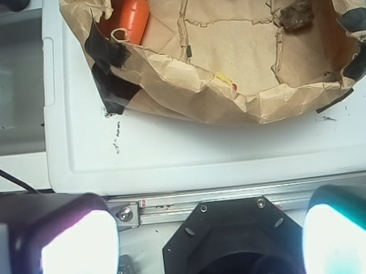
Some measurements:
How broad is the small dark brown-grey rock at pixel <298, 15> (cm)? Approximately 3.6 centimeters.
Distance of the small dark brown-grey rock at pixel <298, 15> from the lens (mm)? The depth is 276 millimeters.
